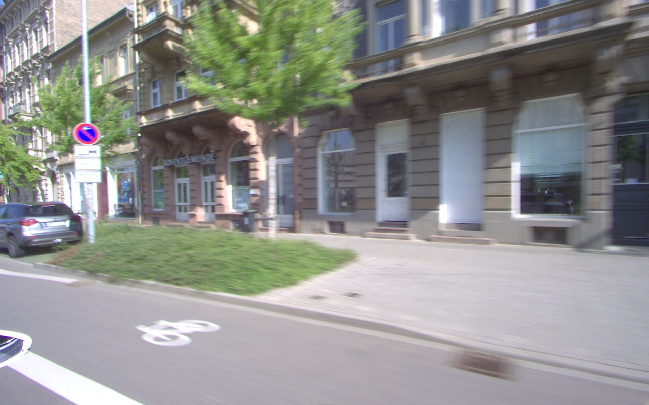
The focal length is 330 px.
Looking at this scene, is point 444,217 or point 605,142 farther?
point 444,217

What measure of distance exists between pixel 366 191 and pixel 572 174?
587cm

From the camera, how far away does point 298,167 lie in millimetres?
13315

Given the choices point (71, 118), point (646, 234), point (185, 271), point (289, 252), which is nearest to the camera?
point (185, 271)

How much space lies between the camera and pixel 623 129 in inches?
334

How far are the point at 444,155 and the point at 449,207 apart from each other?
1.60 metres

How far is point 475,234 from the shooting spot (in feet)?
31.9

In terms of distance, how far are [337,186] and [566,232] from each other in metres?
8.52

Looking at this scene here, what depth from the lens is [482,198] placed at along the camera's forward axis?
9973 mm

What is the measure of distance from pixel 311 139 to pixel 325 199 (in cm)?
234

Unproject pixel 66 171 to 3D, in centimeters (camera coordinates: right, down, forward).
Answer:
(-2022, -277, 2597)

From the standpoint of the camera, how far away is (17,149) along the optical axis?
18882 mm

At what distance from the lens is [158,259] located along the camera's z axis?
6.91 meters

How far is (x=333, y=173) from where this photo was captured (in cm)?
1452

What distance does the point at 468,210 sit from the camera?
10.2 metres

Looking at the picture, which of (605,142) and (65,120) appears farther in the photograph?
(65,120)

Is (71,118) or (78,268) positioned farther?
(71,118)

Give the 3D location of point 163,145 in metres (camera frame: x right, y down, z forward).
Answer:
(-8.75, -3.30, 17.96)

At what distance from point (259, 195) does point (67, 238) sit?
6.84 m

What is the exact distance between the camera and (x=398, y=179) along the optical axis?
21.0 meters

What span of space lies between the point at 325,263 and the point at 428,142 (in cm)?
551

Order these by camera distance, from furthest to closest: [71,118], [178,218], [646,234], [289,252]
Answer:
1. [178,218]
2. [71,118]
3. [646,234]
4. [289,252]

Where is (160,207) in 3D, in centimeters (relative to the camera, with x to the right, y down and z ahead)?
(-961, -8, 1942)
